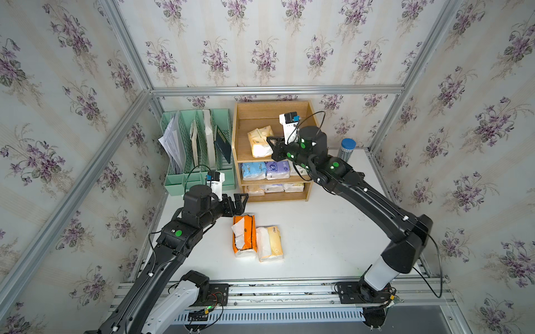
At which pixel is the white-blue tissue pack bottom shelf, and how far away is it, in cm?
(275, 188), 97.9 cm
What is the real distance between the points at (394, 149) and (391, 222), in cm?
77.8
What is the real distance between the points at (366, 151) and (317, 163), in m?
0.861
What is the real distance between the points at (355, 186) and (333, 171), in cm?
6.3
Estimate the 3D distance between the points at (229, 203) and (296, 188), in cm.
44.9
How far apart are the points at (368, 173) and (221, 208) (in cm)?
84.8
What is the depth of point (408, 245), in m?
0.409
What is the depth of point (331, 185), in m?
0.510
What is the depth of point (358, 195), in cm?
47.9
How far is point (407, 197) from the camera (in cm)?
99.0
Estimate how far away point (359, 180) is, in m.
0.500
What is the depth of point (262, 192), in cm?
98.7
